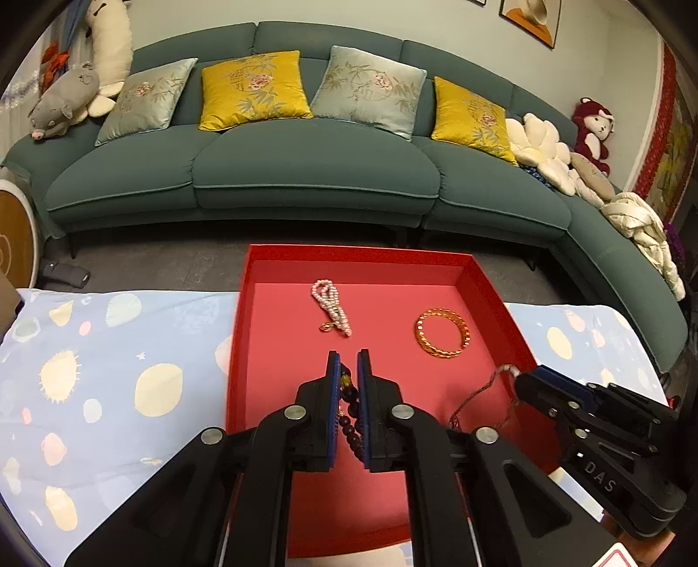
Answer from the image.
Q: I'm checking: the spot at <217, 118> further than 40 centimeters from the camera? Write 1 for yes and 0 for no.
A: 1
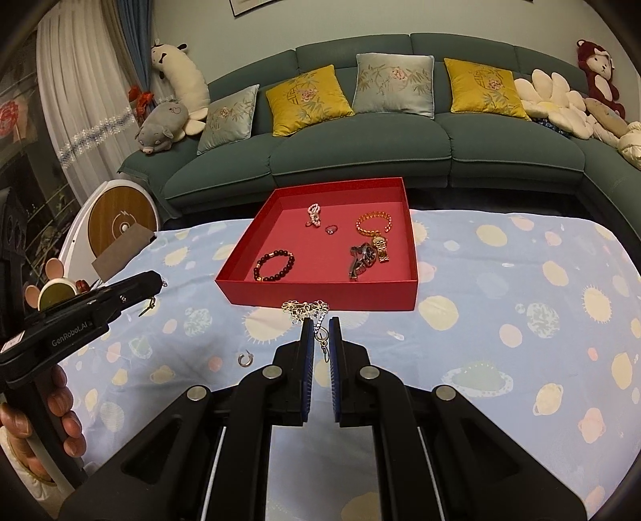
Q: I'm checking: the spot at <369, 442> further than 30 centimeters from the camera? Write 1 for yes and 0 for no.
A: 0
